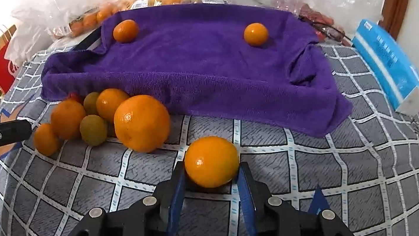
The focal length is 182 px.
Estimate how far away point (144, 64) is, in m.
0.203
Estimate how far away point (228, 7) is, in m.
0.252
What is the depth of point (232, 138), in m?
0.139
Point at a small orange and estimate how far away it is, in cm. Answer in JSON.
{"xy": [212, 161], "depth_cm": 10.0}
